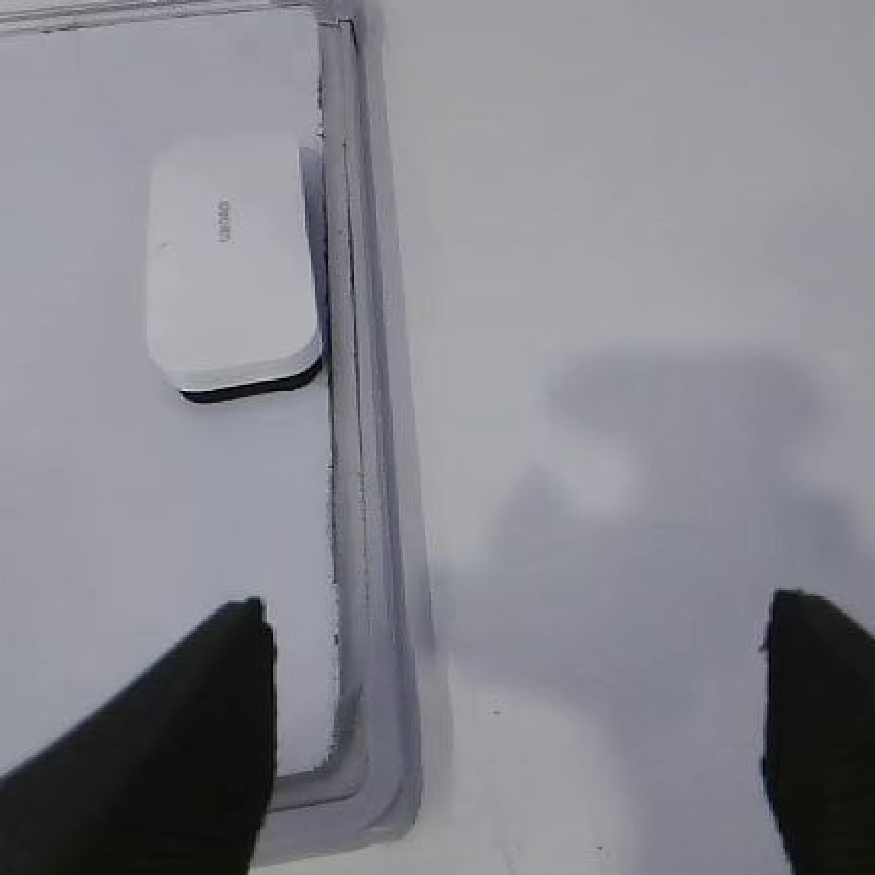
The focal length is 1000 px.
[request] Gripper pointing at the white eraser with under 4.5 cm of offset from its axis? Yes or no?
[reply] No
[request] How much farther forward along the gripper's pointing direction is the white eraser than the fingertips?
[reply] 25.7 cm
